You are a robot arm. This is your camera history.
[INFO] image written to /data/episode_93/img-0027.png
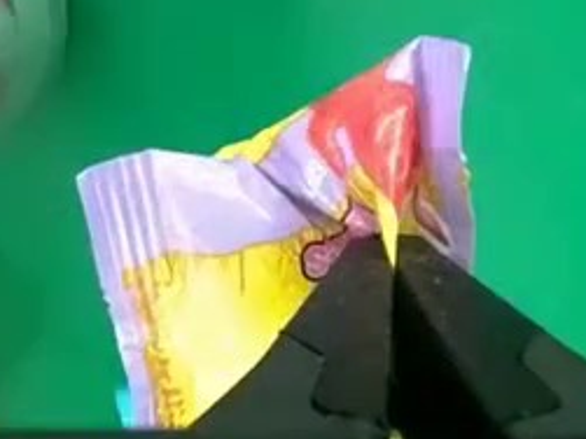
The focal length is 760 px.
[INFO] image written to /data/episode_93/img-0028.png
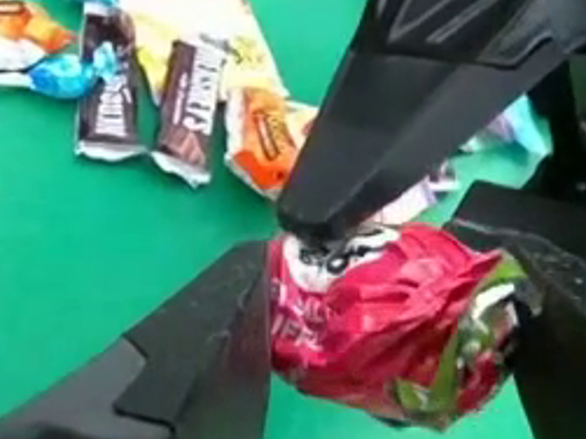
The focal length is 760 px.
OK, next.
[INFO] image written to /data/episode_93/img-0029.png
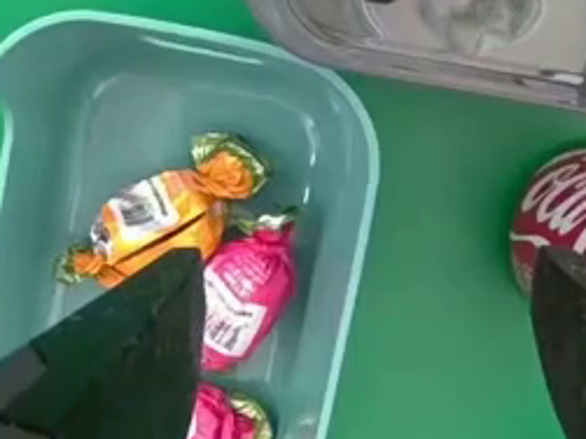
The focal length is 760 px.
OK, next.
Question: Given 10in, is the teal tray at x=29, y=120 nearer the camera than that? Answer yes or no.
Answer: yes

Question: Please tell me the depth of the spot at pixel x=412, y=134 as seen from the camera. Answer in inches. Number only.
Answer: 9.8

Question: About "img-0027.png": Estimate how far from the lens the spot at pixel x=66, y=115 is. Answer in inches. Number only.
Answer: 8.6

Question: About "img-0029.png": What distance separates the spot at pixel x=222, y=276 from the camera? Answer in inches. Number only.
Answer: 9.2

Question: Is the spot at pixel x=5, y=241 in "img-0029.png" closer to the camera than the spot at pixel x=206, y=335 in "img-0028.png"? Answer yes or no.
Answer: no

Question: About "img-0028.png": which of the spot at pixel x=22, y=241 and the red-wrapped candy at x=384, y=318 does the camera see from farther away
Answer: spot at pixel x=22, y=241

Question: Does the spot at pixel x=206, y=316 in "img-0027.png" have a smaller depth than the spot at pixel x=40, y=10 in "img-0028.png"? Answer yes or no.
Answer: yes

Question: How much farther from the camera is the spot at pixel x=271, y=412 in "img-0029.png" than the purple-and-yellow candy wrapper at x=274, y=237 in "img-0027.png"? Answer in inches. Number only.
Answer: 6.3

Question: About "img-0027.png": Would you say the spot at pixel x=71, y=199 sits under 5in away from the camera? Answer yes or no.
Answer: no

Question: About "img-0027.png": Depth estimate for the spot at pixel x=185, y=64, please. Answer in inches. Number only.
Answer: 8.6

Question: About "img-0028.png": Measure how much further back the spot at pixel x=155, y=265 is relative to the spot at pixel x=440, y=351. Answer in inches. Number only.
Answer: 9.1

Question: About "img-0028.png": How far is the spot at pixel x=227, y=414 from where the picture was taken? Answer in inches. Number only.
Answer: 3.2

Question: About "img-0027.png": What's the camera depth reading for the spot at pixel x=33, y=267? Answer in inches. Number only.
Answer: 9.1

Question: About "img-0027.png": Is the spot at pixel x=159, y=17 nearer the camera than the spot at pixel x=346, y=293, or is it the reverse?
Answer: spot at pixel x=346, y=293

